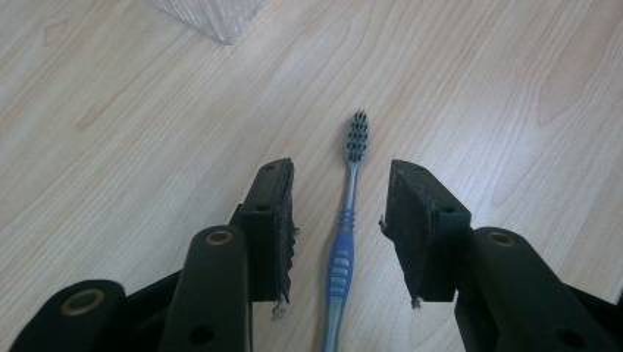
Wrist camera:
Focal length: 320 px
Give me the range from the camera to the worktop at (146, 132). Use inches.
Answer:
7.4 inches
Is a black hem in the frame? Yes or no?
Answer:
no
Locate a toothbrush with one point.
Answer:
(343, 248)
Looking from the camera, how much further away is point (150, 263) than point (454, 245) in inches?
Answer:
3.8 inches
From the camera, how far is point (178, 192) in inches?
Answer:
7.1 inches
